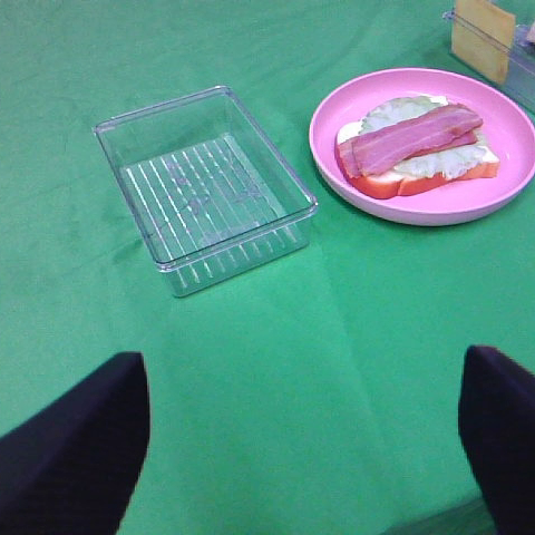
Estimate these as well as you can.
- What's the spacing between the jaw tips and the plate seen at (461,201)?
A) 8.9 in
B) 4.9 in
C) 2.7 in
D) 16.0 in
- D)
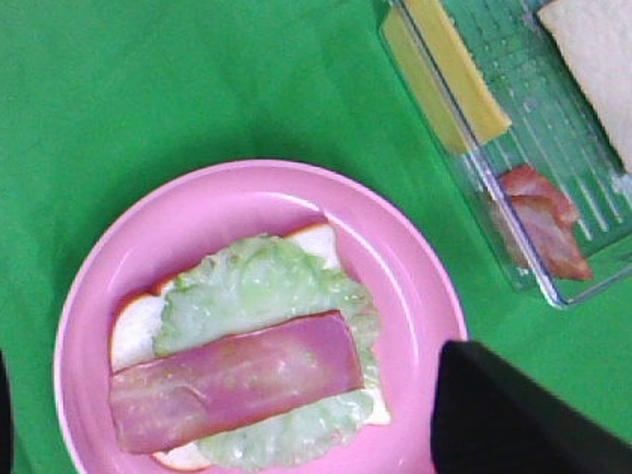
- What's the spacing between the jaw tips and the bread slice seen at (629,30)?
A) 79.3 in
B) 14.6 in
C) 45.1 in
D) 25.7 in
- B)
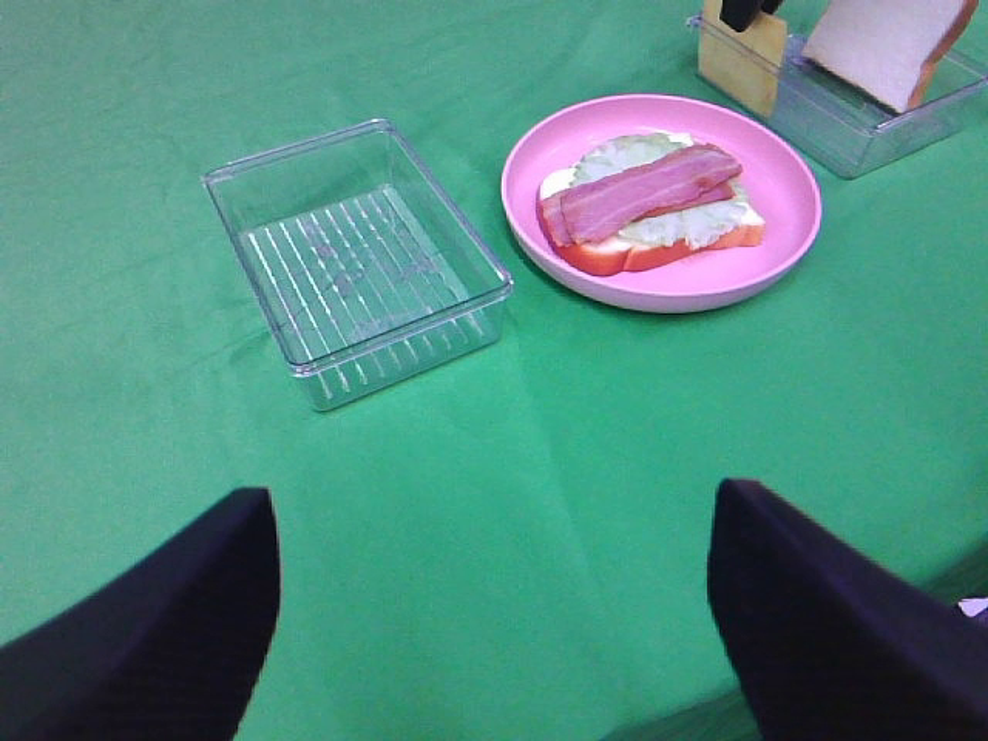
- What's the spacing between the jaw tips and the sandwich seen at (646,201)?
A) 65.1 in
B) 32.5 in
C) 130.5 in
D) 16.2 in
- D)
